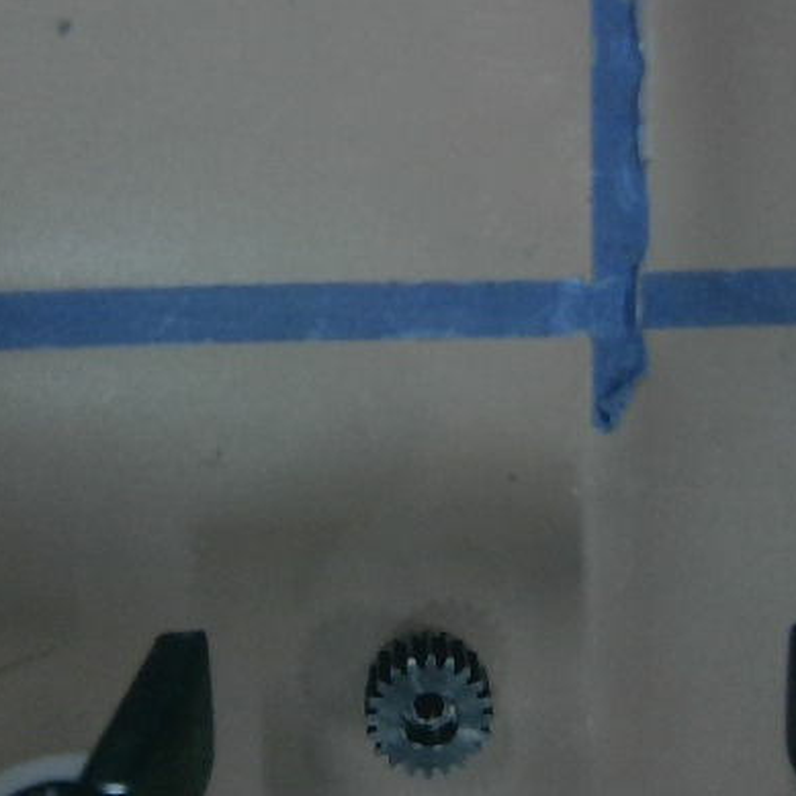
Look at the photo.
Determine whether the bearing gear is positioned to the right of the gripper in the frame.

No

